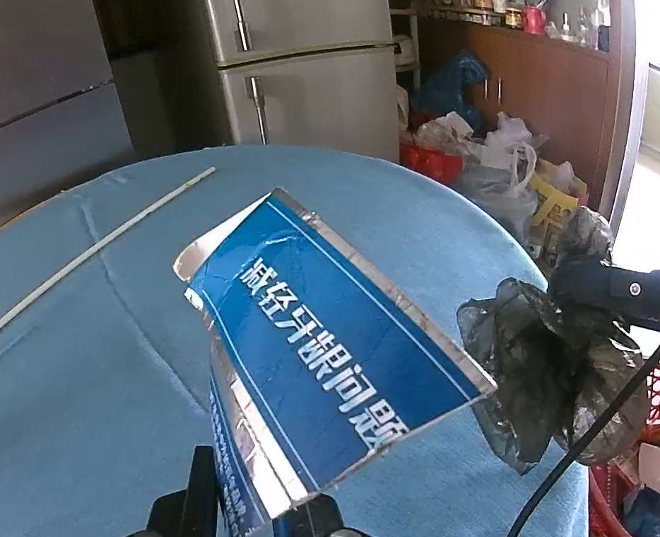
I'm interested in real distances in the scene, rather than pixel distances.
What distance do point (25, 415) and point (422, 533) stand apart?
1.034ft

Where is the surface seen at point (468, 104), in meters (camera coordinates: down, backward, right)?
(-0.637, -1.536, 0.549)

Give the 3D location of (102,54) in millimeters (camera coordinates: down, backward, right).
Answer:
(-429, -671, -396)

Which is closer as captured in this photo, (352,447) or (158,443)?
(352,447)

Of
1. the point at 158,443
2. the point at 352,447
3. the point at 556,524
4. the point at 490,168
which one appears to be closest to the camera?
the point at 352,447

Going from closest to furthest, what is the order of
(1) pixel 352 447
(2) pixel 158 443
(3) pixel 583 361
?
1. (1) pixel 352 447
2. (3) pixel 583 361
3. (2) pixel 158 443

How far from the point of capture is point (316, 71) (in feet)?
3.27

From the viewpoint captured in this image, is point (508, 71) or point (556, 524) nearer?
point (556, 524)

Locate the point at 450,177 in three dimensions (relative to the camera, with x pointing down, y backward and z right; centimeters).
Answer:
(-28.4, -128.0, 37.4)

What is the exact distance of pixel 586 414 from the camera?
15.0cm

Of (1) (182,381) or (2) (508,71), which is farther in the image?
(2) (508,71)

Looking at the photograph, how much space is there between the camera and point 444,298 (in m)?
0.39

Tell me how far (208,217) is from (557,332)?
0.45 metres

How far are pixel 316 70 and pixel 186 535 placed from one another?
1.07m

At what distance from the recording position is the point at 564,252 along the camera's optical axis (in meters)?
0.19

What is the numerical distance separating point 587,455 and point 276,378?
0.16 m

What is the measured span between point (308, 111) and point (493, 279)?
760 millimetres

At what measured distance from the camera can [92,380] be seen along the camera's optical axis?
30.9cm

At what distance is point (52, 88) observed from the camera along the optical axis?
63.7 cm

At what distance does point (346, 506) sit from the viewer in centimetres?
22.8

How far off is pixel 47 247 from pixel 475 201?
1.05 m

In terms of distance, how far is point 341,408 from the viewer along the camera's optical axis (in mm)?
70

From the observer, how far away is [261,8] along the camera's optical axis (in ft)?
2.75
